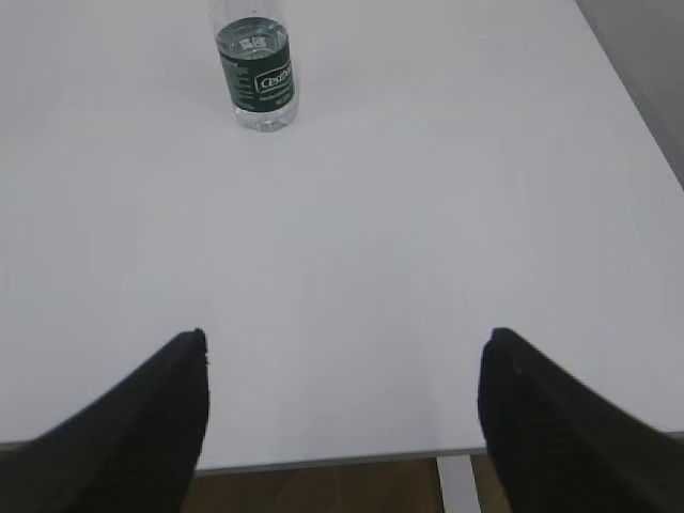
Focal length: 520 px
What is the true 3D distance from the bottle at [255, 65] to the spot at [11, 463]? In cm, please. approx 38.8 cm
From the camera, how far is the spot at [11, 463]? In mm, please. I'd estimate 69 mm.
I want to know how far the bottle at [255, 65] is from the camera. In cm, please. Approximately 41.8 cm.
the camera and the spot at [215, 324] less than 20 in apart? yes
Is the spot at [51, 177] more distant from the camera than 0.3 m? yes
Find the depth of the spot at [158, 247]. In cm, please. That's 40.8 cm.
